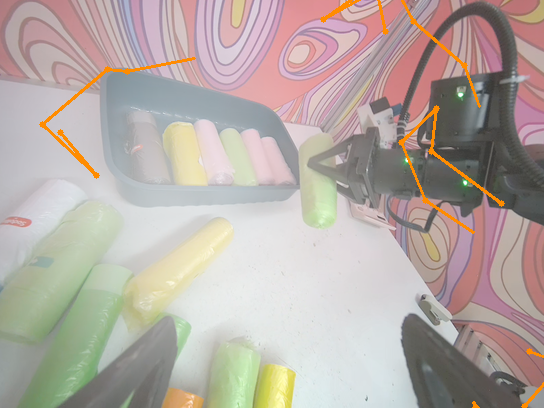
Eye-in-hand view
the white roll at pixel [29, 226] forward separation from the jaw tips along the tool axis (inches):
5.4
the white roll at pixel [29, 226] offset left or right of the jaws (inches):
left 10.4
